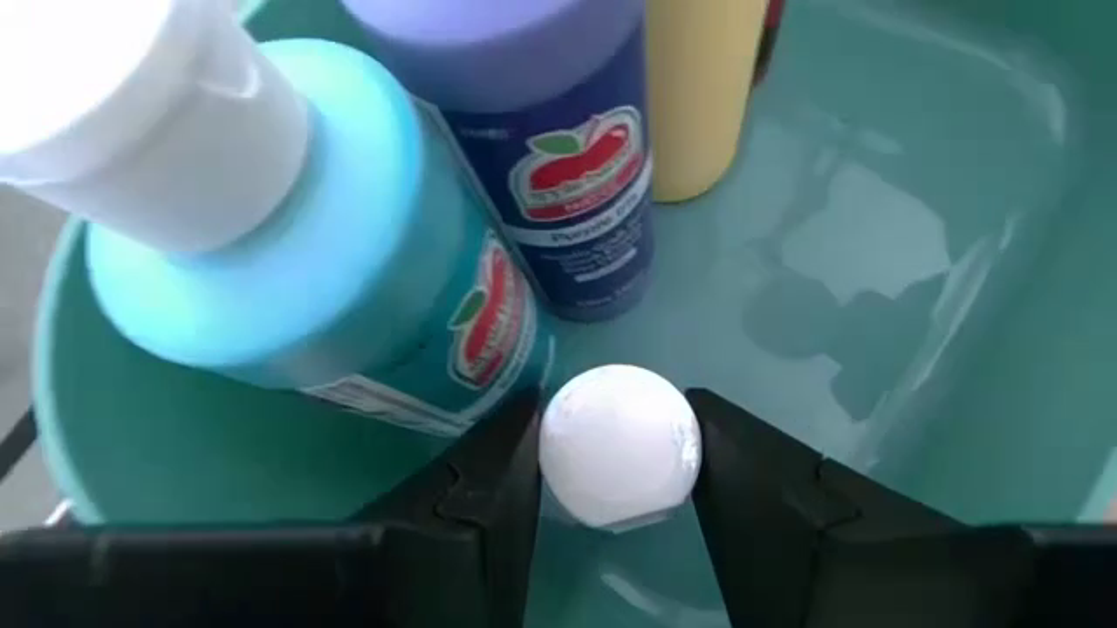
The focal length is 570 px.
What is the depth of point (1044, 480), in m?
0.12
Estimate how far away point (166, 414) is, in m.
0.10
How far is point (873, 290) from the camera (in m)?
0.19
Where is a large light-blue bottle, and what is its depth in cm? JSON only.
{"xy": [299, 245], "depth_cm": 7.0}
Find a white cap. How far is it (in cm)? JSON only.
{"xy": [615, 447], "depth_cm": 9.0}
